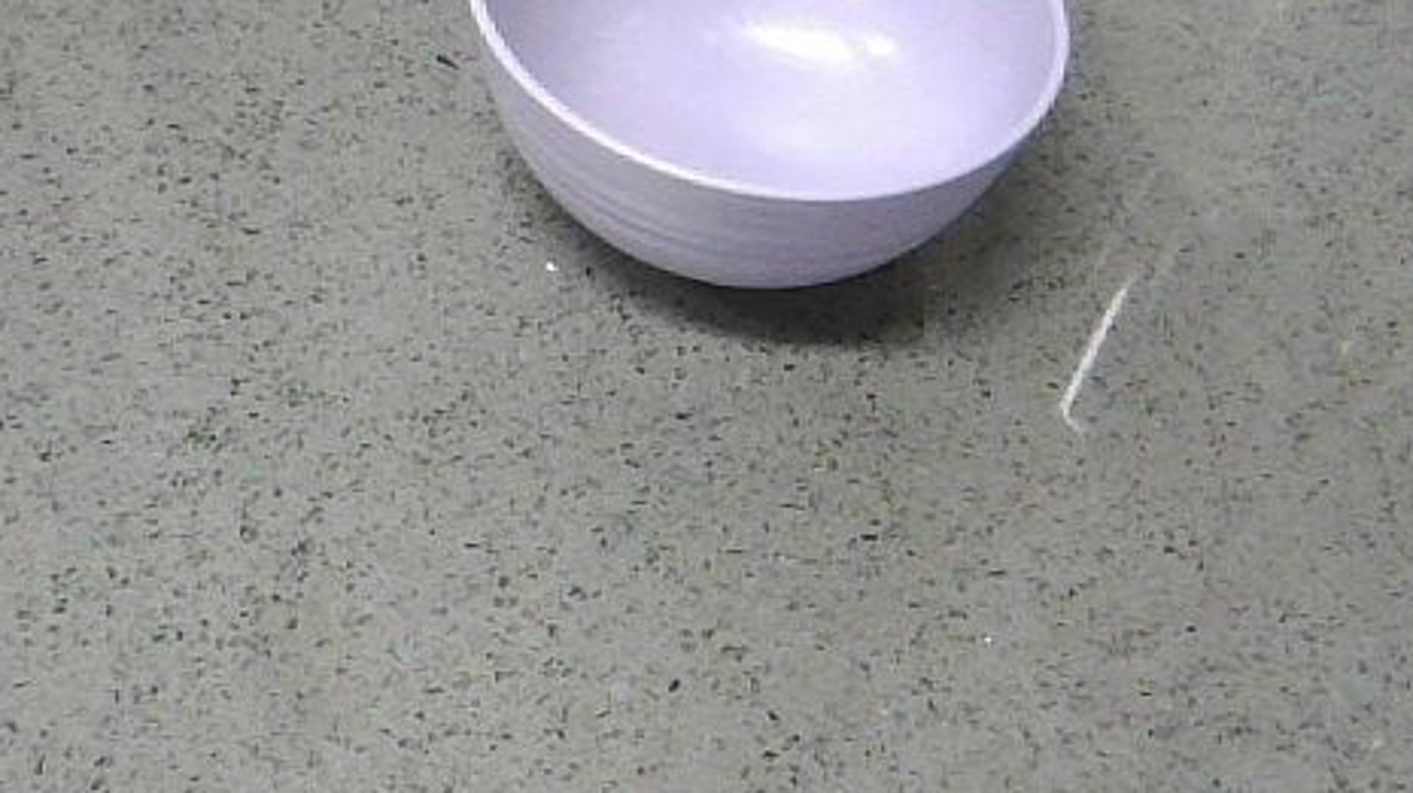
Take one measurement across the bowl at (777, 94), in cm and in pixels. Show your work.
Real size ≈ 12.0 cm
Endpoints: (493, 94), (1052, 94)
Size in pixels = 1052 - 493 = 559 px
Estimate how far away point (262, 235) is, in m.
0.357
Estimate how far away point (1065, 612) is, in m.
0.324
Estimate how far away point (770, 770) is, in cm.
29.6
